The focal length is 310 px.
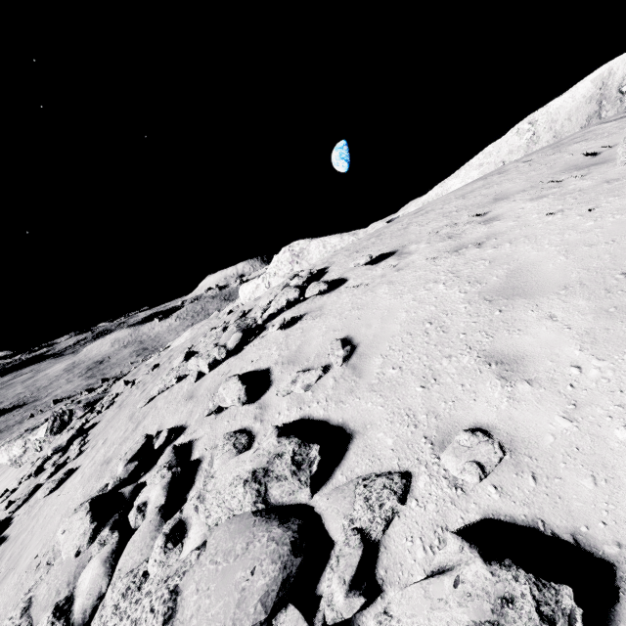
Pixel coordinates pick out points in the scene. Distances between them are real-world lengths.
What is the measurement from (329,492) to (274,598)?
3.48 feet

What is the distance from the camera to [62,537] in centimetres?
569

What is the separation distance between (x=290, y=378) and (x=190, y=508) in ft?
8.11

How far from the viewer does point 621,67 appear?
33.5ft

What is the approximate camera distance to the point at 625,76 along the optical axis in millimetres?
10320

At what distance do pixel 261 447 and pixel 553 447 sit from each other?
129 inches

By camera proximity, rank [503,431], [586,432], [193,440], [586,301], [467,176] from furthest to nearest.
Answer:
[467,176], [193,440], [586,301], [503,431], [586,432]

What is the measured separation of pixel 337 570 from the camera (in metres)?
2.83

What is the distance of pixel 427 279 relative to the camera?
5902 millimetres

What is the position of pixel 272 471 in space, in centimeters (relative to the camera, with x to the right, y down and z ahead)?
(-51, 199, 393)

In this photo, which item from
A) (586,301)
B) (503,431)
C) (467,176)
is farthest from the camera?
(467,176)

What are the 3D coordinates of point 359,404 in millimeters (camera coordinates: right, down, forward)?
(660, 1300, 4449)

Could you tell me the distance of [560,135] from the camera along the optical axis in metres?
11.3

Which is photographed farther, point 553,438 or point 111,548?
point 111,548

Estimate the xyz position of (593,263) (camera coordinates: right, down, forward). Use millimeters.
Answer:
(3433, -605, 3834)

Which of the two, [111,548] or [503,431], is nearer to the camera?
[503,431]

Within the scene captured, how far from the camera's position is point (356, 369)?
508 centimetres

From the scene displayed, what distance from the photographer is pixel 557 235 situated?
4641 millimetres

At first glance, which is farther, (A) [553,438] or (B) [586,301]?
(B) [586,301]

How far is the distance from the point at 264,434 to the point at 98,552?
3119mm

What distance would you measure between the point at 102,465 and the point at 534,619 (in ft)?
34.9

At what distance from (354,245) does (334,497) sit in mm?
11211

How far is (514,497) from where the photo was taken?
2611 millimetres
